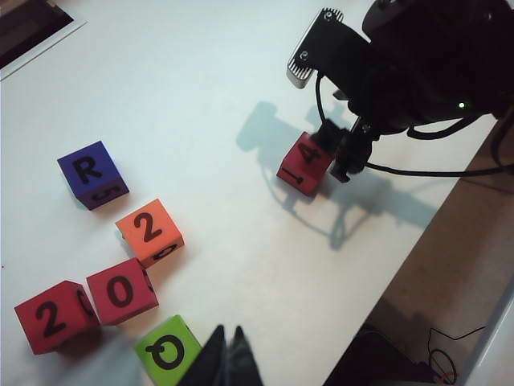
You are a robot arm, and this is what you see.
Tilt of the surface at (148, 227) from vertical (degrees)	89
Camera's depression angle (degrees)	70
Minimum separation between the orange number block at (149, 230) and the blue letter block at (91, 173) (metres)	0.040
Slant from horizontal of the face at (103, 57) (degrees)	0
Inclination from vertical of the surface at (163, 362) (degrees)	88
